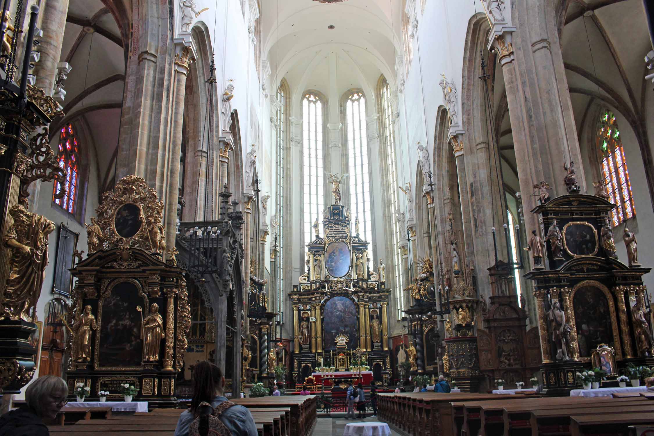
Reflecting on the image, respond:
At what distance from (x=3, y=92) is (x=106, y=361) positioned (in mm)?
6356

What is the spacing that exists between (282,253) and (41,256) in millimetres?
31041

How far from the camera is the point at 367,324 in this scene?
3269cm

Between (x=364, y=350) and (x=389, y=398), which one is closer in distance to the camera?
(x=389, y=398)

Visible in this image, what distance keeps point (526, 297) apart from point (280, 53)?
20.7 meters

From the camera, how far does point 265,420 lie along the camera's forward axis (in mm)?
5500

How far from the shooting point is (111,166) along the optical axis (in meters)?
23.2

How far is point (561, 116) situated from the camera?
1221cm

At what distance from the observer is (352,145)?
3944 cm

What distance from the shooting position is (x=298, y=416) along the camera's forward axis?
9742 millimetres

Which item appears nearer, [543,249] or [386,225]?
[543,249]

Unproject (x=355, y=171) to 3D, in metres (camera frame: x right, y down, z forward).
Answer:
(2.02, -3.28, 38.81)

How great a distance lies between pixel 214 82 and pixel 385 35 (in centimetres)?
1792

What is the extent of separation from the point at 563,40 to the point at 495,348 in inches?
462

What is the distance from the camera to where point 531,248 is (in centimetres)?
1124

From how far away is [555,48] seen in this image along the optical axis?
1298 centimetres

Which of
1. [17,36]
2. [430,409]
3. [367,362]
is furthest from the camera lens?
[367,362]

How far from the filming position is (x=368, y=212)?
3778 cm

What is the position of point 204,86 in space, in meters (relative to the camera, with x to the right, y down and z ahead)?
(-3.86, -4.15, 17.17)

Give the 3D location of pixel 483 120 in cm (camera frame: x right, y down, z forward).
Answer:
(524, -328, 1827)

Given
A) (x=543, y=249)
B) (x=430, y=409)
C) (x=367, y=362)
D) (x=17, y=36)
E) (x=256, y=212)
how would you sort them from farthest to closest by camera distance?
(x=367, y=362)
(x=256, y=212)
(x=543, y=249)
(x=430, y=409)
(x=17, y=36)

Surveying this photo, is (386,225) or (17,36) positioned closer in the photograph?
(17,36)

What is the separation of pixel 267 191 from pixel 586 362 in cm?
2329
